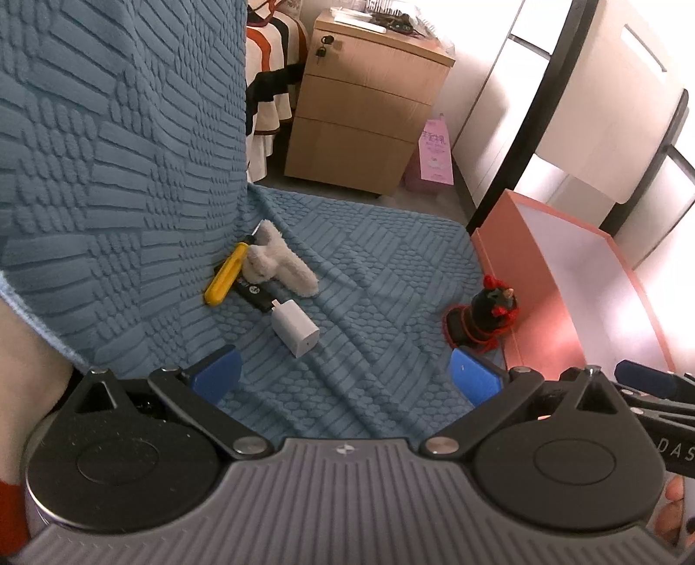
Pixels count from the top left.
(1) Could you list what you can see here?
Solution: I can see a blue textured cover, a yellow-handled tool, a fluffy pale toy-like object, a small white box-shaped item, a black object with red trim, a pink-edged open bin or box, a wooden drawer unit, striped fabric, a pink bag or packet and the gripper's dark jaws with blue tips.
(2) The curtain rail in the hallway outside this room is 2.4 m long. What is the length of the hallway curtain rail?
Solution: 2.4 m
(3) So how far is the blue textured cover seen at [369, 283] from the point at [570, 355]?
Solution: Around 25.8 cm.
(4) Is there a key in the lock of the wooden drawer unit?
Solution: Yes, there is.
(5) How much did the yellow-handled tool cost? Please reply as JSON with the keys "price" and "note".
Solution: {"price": null, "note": "The photo doesn't show what it cost."}
